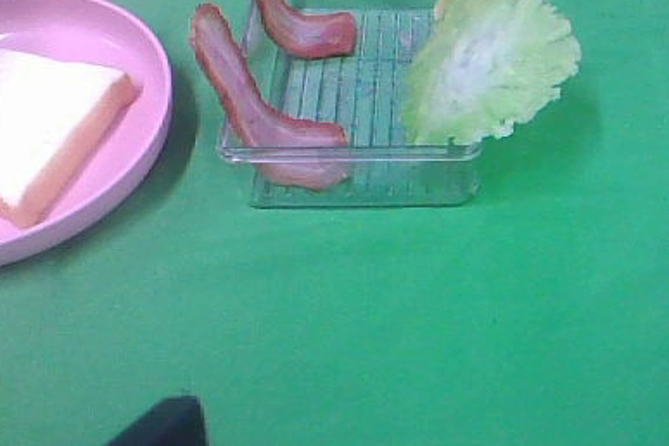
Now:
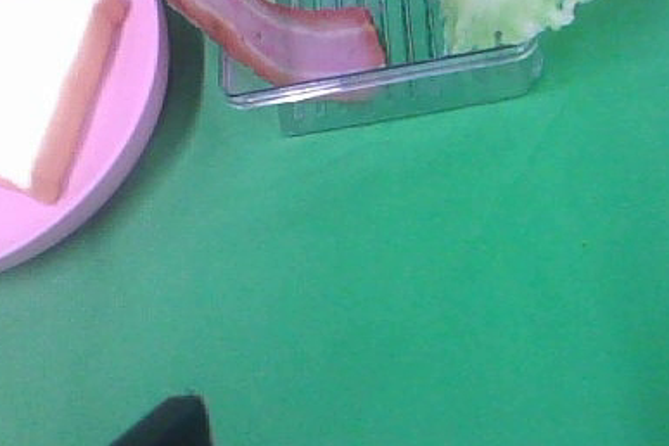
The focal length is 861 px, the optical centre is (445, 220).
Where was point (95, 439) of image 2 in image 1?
[15, 431]
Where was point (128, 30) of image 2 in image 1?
[134, 111]
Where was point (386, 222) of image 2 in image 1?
[329, 282]
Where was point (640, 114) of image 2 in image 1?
[552, 232]
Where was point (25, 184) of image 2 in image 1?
[14, 202]
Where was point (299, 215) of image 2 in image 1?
[253, 267]
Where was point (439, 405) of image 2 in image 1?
[351, 433]
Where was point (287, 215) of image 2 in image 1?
[242, 266]
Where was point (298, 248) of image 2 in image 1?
[246, 293]
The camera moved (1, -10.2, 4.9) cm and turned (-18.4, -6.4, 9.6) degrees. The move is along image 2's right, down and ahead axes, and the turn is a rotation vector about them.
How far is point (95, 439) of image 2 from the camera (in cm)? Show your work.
Same point in image 1: (15, 431)
Lens distortion: small
Without the rotation = (15, 431) rotated by (18.4, 6.4, -9.6) degrees = (157, 204)
Parallax in y = 204 - 439 = -235 px
Pixels from centre = 204 - 220 = -16 px
Depth = (focal length * move down - pixels from centre * move ahead) / parallax = (861 * (-10.2) - (-16) * 4.9) / (-235) = (-8782.2 - (-78.4)) / (-235) = -8703.8 / (-235) = 37.0 cm
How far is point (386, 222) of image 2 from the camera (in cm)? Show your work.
Same point in image 1: (329, 282)
Lens distortion: small
Without the rotation = (329, 282) rotated by (18.4, 6.4, -9.6) degrees = (413, 14)
Parallax in y = 14 - 222 = -208 px
Pixels from centre = 14 - 220 = -206 px
Depth = (focal length * move down - pixels from centre * move ahead) / parallax = (861 * (-10.2) - (-206) * 4.9) / (-208) = (-8782.2 - (-1009.4)) / (-208) = -7772.8 / (-208) = 37.4 cm
